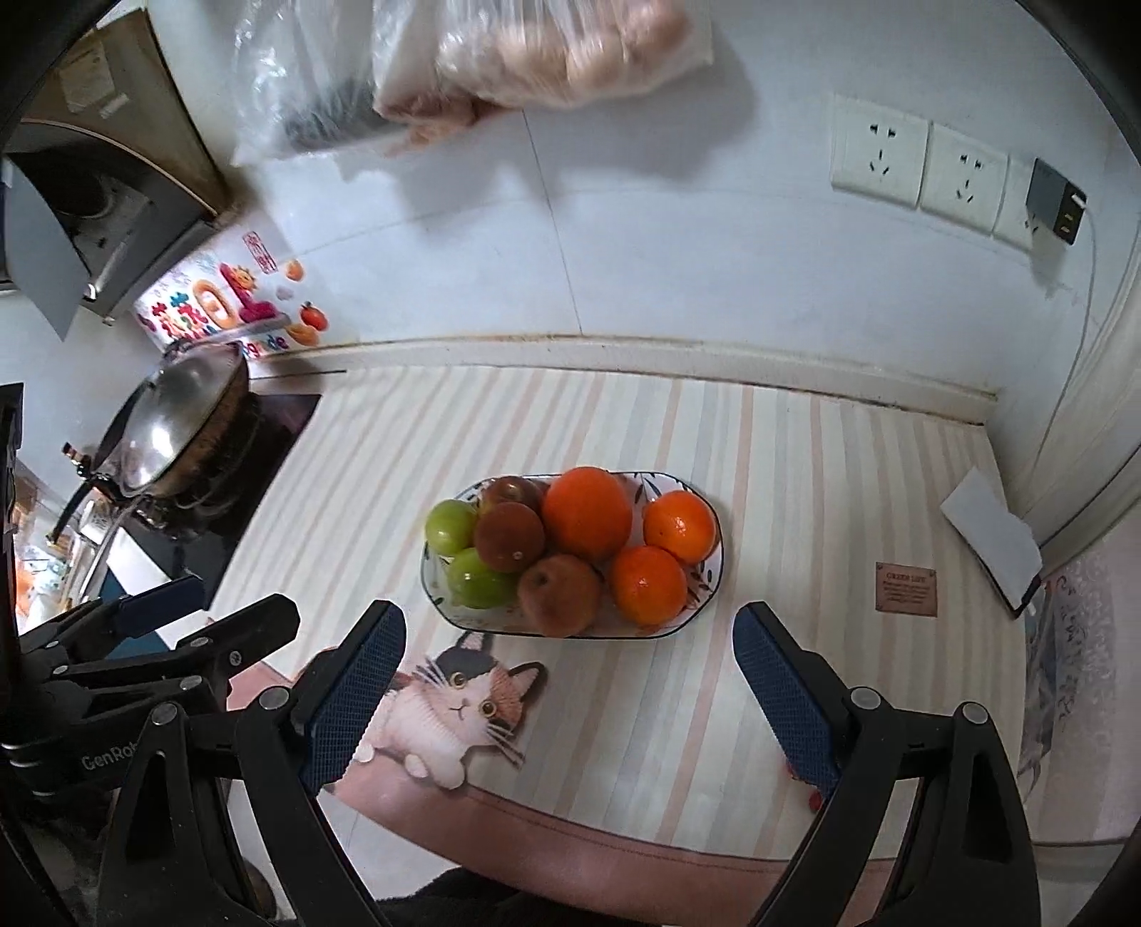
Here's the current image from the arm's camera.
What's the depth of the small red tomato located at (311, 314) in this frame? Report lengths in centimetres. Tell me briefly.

About 59.6 centimetres from the camera.

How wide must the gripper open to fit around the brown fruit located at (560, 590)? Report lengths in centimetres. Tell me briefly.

6.1 centimetres wide.

